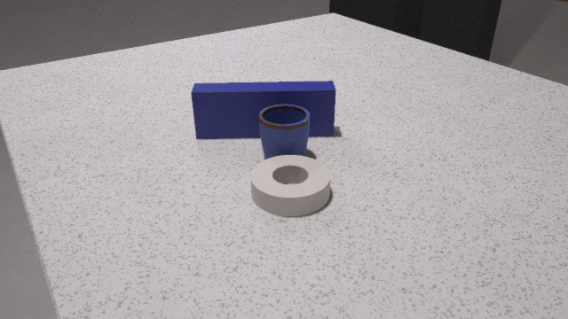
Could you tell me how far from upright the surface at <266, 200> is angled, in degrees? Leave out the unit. 0
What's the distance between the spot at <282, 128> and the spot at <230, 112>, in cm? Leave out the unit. 9
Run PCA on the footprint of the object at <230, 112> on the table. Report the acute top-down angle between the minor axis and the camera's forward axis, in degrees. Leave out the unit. 2
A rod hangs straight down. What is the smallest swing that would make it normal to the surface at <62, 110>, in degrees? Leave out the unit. 0
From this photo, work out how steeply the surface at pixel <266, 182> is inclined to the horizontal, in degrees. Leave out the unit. 0
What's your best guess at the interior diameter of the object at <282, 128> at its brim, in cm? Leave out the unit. 4
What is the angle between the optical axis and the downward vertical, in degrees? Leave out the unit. 60
